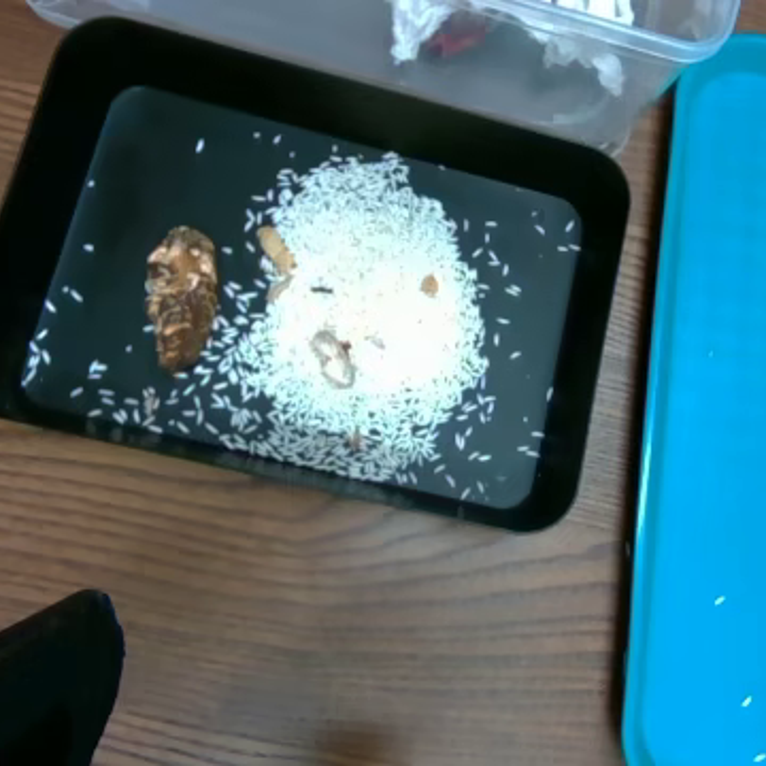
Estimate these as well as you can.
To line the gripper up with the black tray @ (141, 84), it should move one hundred fifty-five millimetres left and fifty-seven millimetres up.
